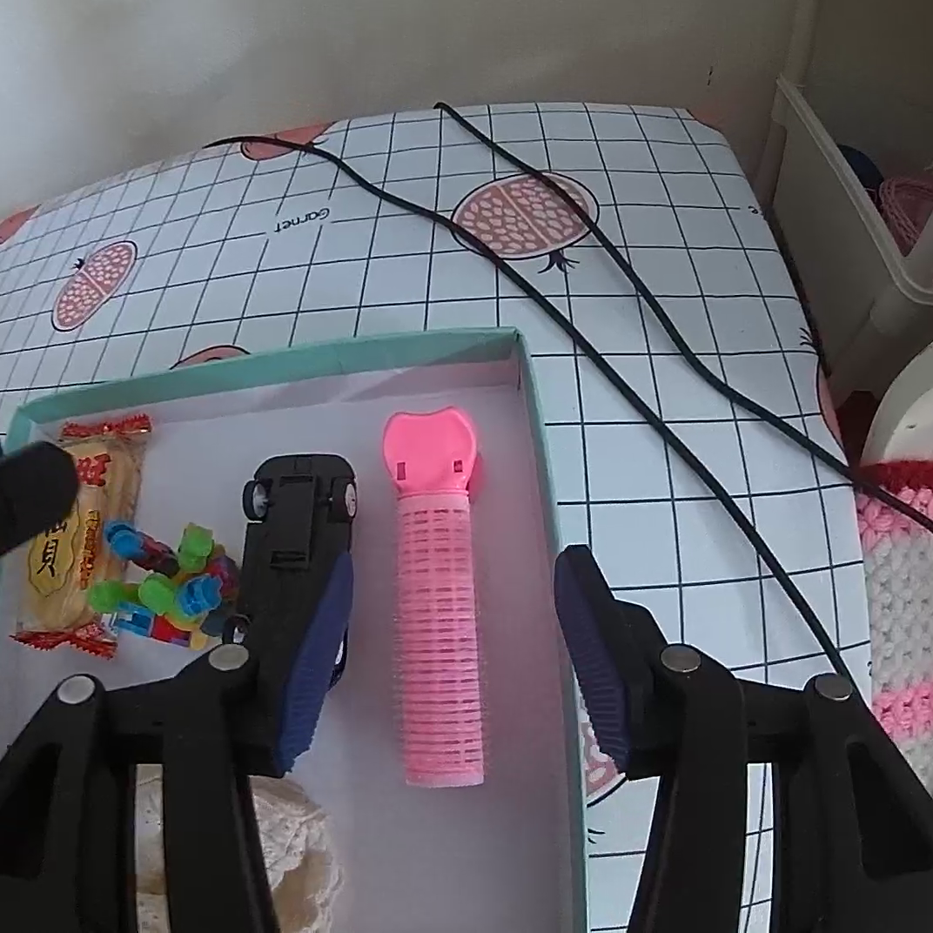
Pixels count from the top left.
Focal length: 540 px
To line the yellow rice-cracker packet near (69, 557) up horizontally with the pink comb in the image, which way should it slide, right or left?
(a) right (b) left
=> (a) right
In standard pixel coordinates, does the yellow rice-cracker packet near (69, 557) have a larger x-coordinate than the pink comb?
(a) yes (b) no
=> (b) no
